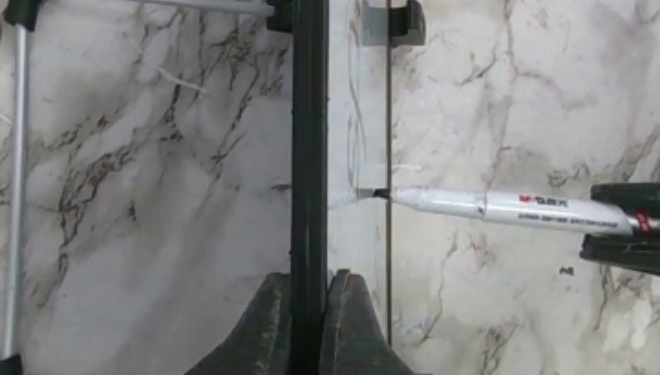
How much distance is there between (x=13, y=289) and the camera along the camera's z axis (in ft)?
0.929

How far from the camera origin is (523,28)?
1.327 feet

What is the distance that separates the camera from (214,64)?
327 mm

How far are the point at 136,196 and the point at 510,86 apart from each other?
0.643ft

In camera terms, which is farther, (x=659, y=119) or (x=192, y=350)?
(x=659, y=119)

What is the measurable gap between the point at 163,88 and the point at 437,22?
139mm

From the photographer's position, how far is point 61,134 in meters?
0.297

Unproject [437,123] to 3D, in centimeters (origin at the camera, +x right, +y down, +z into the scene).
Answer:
(5.1, -3.0, 37.3)

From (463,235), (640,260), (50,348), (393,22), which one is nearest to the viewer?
(640,260)

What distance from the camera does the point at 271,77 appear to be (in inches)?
13.32

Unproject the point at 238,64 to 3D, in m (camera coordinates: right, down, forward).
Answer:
(-0.038, -0.051, 0.331)

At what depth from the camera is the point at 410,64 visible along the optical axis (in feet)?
1.208

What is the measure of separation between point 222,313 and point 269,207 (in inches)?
1.88

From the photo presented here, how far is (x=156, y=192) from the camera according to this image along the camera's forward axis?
12.22 inches

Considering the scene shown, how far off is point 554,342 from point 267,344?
1.039 feet

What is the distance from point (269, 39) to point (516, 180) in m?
0.142

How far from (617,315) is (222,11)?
0.255m

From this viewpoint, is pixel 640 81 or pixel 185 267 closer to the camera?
pixel 185 267

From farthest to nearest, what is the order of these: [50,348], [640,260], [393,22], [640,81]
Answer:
[640,81] → [393,22] → [50,348] → [640,260]

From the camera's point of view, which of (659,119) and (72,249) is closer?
(72,249)

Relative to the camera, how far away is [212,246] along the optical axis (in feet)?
1.043

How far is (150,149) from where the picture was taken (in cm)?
31.1

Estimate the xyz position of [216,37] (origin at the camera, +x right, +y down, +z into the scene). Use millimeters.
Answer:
(-46, -62, 328)
